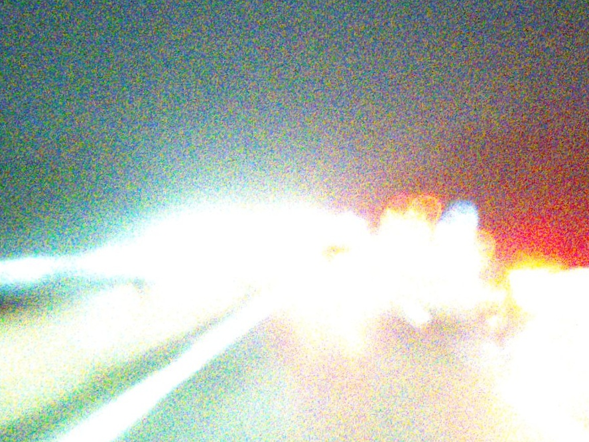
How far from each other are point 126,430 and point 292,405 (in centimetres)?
193

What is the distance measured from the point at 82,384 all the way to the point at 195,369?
222cm

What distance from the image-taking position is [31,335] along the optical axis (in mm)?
10872

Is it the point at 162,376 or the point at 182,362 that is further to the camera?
the point at 182,362

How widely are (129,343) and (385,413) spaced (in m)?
5.85

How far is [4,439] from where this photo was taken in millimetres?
8975

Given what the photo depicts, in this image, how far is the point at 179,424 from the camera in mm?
9697

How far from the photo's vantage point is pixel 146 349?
625 inches

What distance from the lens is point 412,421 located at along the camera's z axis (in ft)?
31.5

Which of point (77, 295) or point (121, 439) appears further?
point (77, 295)

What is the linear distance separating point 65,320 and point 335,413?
3608 mm

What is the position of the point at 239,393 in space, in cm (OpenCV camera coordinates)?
(-57, 171, 1122)

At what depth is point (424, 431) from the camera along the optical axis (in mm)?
9128

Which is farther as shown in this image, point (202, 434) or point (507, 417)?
point (507, 417)

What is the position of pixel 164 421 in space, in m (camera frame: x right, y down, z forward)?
(-1.18, 1.72, 9.77)

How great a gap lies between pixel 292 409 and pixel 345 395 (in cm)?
116

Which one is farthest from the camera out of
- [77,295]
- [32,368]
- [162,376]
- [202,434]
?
[77,295]

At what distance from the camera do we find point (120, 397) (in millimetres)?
11147

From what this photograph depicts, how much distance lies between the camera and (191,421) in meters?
9.65

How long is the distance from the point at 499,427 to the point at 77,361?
5483mm

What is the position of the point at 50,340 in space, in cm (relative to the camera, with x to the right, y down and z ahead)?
(-259, 121, 1160)

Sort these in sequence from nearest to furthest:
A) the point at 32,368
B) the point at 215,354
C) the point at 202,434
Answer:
the point at 202,434
the point at 32,368
the point at 215,354

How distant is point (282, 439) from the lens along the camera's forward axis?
8649 millimetres
